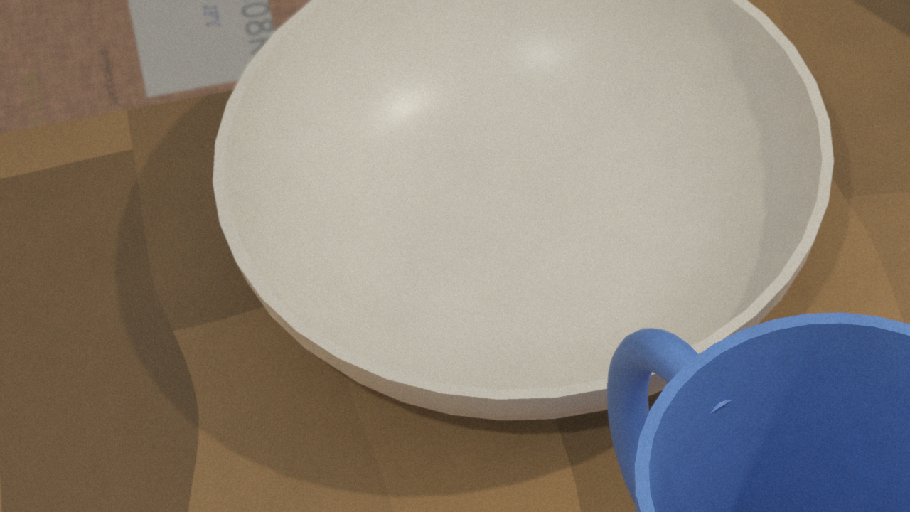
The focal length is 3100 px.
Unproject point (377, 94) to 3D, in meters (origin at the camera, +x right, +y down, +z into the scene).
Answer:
(-0.022, -0.045, 0.867)

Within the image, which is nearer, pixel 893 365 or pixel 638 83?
pixel 893 365

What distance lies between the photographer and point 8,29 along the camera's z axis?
1852 mm

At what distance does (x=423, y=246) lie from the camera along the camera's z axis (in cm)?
84.6

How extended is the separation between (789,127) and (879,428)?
146 mm

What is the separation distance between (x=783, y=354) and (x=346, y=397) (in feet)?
0.54

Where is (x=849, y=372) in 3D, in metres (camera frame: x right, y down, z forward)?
(0.089, 0.026, 0.695)

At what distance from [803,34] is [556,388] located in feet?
0.59

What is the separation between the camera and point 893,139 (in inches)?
34.14

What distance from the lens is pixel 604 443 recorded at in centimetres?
80.5

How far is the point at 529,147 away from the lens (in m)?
0.87

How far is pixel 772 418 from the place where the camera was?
27.82 inches

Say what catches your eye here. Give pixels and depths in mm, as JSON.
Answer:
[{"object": "bowl", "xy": [519, 188], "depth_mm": 857}]

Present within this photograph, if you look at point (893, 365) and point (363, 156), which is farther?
point (363, 156)

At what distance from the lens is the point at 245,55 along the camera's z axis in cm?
182.8

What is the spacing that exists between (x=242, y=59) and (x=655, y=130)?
3.226ft

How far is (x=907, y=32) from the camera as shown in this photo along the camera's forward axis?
89.3 centimetres
